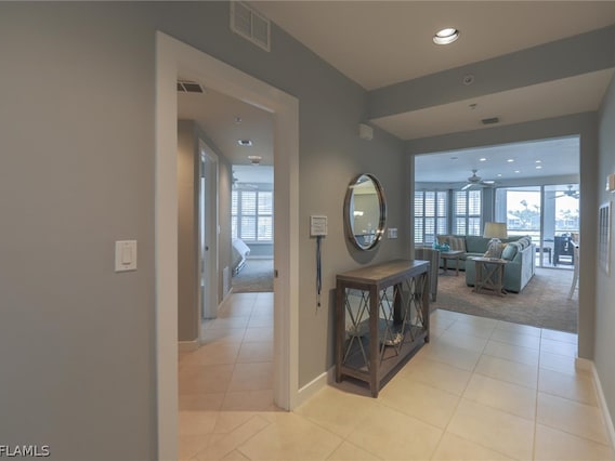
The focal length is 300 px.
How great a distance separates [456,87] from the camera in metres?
2.37

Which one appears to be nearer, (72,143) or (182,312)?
(72,143)

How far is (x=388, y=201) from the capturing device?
328 cm

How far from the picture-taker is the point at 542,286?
5848 millimetres

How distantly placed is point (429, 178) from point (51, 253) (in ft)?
31.6

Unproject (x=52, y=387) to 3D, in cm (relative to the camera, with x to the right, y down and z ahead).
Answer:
(-93, 58, 113)

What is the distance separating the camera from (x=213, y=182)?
13.8ft

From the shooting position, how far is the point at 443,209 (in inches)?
407

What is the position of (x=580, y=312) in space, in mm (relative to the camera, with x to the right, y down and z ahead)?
(2483, 742, 2594)

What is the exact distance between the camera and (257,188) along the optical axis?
10.4m

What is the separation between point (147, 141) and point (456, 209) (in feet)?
34.9

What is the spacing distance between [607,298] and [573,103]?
1.58 m

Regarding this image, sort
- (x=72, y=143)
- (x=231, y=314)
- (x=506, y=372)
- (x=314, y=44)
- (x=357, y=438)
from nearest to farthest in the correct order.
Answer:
(x=72, y=143) < (x=357, y=438) < (x=314, y=44) < (x=506, y=372) < (x=231, y=314)

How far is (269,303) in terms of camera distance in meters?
4.89

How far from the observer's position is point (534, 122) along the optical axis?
282cm

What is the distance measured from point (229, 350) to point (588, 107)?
13.2 ft

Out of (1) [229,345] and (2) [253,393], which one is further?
(1) [229,345]

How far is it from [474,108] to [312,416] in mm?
2776

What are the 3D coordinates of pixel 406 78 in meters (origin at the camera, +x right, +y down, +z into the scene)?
(0.88, -1.34, 2.58)

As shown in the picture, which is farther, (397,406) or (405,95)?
(405,95)

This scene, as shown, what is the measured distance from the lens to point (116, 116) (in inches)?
49.5

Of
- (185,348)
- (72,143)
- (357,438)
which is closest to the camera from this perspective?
(72,143)

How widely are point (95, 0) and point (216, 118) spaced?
1.89 m
